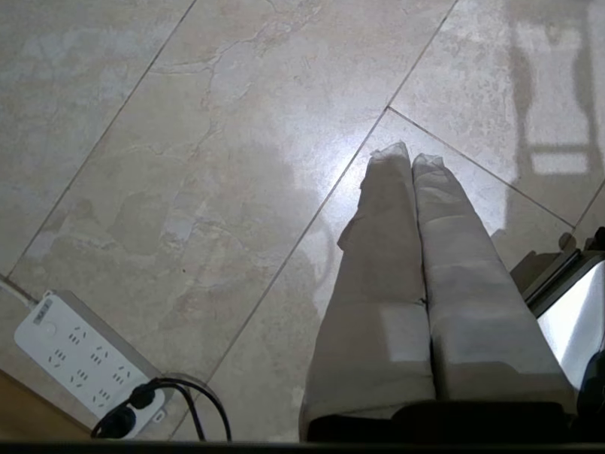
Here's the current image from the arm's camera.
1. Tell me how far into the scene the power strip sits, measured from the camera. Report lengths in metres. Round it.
0.69 m
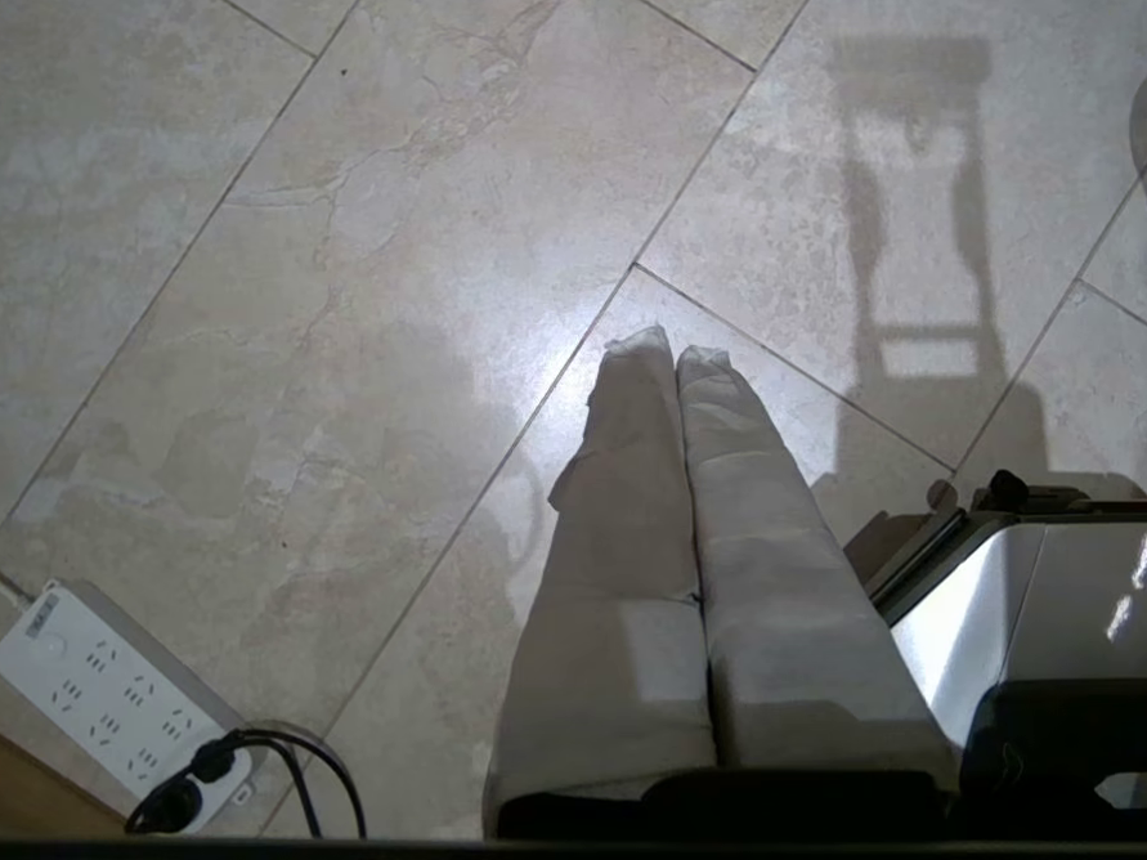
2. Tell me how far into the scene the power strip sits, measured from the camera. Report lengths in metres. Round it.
0.68 m
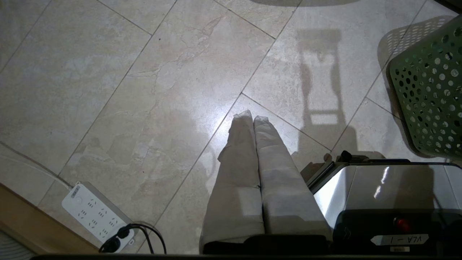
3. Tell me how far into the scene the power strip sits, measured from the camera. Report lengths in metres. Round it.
0.68 m
